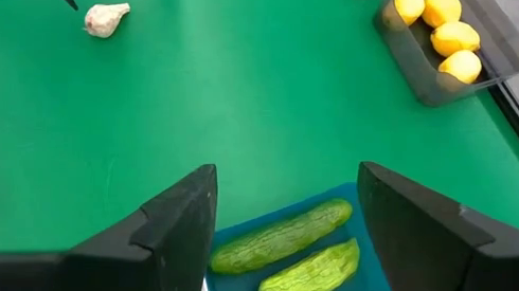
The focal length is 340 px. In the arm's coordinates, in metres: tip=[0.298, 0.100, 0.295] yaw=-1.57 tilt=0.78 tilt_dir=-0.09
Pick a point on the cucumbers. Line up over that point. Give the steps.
Cucumbers: at (280, 236)
Where the gripper would land: (239, 244)
Offset right in the picture ~ 0.043 m
Offset up in the picture ~ 0.009 m
Picture right, in the arm's axes = (cos(yaw), sin(yaw)) = (cos(-1.57), sin(-1.57)) = (0.001, -1.000)
Picture up, in the arm's axes = (-sin(yaw), cos(yaw)) = (1.000, 0.001)
Move = offset right * picture right + offset up * picture up = 0.043 * (0.001, -1.000) + 0.009 * (1.000, 0.001) = (0.009, -0.043) m
Goal = tip + move = (0.298, 0.100) + (0.009, -0.043) = (0.307, 0.057) m
Distance to move = sqrt(0.009**2 + (-0.043)**2) = 0.044 m
Lined up before moving (within 0.02 m)? 0.044 >= 0.02, so no
